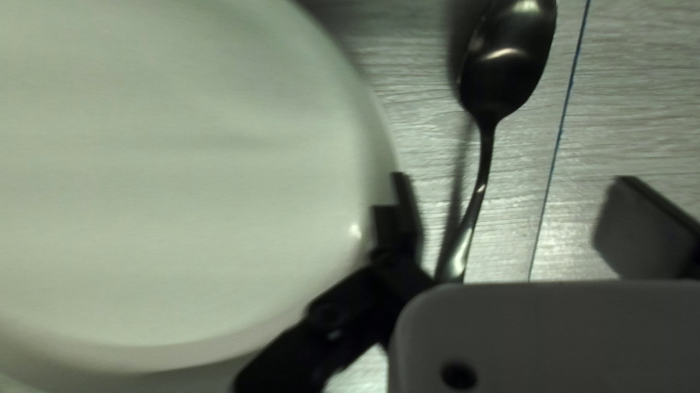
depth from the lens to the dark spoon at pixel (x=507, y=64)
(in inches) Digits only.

6.4

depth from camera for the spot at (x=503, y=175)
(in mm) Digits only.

190

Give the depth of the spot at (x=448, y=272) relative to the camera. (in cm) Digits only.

20.9

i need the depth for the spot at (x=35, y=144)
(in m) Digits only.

0.154

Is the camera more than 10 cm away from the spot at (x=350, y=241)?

yes

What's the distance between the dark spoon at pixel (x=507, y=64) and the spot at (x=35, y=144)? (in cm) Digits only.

19.1

